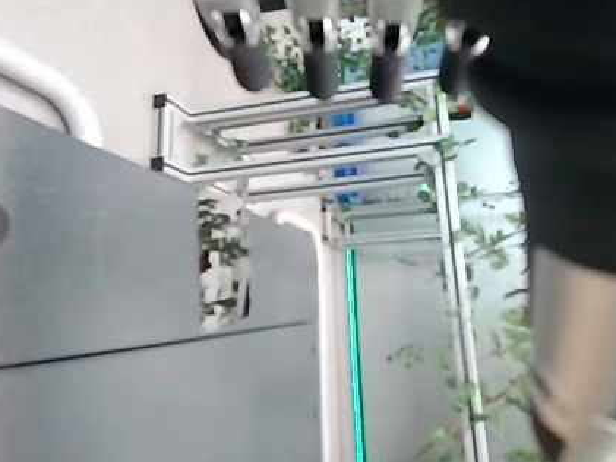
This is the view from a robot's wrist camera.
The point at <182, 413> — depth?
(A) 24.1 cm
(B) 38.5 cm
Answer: B
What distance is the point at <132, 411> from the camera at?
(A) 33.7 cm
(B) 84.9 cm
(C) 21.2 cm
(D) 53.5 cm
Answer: A
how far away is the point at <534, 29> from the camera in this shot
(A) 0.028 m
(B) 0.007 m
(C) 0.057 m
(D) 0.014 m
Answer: C
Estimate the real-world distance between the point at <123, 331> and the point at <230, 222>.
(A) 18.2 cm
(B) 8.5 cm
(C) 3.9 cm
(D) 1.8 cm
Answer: A
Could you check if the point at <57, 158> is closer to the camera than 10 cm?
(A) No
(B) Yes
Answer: A
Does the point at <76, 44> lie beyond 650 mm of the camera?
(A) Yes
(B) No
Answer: A
